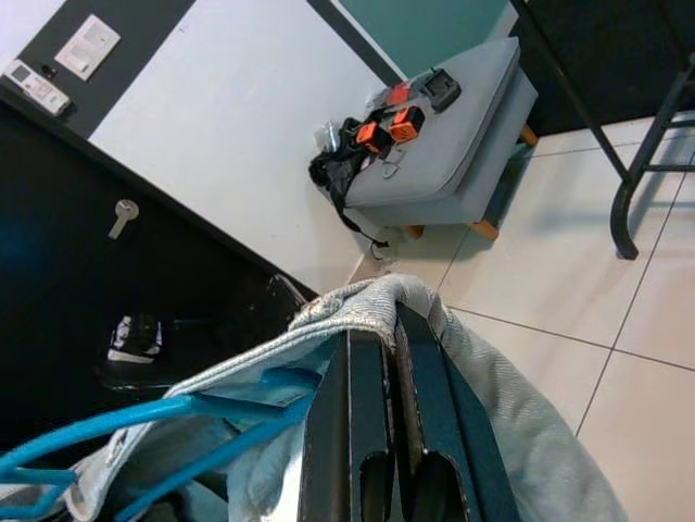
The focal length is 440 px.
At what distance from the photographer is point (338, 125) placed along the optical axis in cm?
135.9

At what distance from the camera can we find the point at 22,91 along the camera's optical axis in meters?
1.058

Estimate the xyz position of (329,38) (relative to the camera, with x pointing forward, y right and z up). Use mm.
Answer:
(1380, -54, 679)

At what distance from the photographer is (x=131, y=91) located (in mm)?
1151

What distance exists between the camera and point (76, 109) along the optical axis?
3.642ft

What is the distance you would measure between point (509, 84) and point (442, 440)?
1.214m

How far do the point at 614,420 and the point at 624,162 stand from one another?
0.593 meters

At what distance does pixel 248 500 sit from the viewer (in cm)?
13.9

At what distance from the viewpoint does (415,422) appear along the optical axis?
0.071 meters

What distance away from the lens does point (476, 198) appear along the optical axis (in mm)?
1092

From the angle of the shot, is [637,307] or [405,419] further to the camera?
[637,307]

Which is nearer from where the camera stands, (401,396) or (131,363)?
(401,396)

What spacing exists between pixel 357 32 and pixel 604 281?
105.1cm

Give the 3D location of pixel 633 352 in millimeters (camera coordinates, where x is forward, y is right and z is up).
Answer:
(828, 544, -186)

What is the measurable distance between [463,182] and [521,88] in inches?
12.97

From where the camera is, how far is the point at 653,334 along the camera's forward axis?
2.698 ft

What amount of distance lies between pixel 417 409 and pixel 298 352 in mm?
38

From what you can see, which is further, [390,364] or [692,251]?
[692,251]

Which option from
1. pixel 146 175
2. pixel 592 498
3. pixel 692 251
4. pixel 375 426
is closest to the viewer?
pixel 375 426

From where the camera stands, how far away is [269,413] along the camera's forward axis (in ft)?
0.390

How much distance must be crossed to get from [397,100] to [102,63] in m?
0.802

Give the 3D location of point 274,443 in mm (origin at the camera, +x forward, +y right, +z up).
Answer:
(134, -22, -57)

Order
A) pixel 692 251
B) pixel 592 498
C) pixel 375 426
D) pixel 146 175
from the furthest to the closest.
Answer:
pixel 146 175 > pixel 692 251 > pixel 592 498 > pixel 375 426
